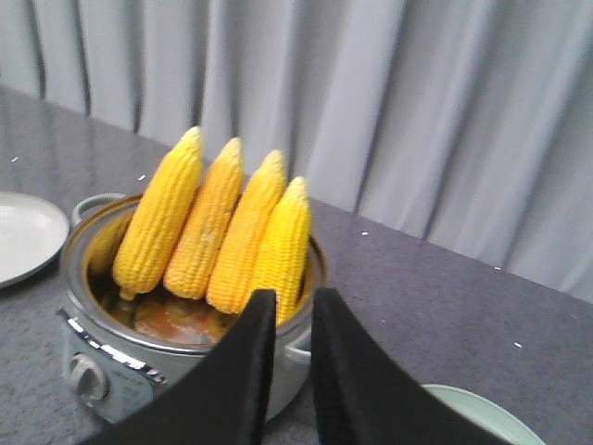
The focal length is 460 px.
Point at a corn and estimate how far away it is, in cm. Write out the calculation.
Position in the image: (155, 227)
Edge pixels: (124, 299), (197, 127)
Size in the image = sqrt((197 - 124)**2 + (299 - 127)**2) = 187 px
True size ~ 18.2 cm
Distance = focal length * true size / size in the image = 460 * 18.2 / 187 = 44.8 cm
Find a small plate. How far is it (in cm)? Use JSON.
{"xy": [33, 226], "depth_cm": 60.3}
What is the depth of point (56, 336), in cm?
47.8
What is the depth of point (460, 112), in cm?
66.8
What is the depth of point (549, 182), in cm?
67.7
